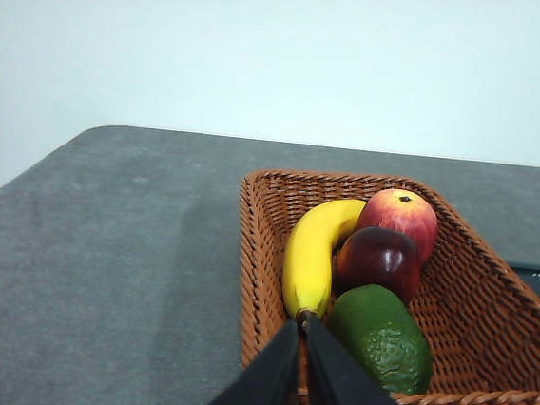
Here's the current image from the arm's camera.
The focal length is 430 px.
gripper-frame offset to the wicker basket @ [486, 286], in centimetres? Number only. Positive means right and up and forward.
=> (13.4, -8.1, 18.0)
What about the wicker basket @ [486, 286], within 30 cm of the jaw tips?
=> Yes
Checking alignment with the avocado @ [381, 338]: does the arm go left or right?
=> right
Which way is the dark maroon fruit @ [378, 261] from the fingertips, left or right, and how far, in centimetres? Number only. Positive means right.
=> 5.4
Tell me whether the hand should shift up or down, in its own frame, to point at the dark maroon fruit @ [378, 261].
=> down
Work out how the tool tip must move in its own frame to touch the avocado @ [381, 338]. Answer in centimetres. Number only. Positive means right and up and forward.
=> (4.2, -6.8, 9.4)
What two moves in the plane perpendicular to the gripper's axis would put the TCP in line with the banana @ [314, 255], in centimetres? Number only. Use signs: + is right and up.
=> (0.8, -6.2)
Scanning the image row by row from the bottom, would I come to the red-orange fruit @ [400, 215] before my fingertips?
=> No
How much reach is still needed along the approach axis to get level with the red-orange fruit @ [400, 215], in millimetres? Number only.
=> 232
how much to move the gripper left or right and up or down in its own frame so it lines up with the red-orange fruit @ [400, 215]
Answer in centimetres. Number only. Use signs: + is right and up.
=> (7.9, -4.3)
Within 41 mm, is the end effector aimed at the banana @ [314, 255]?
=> No
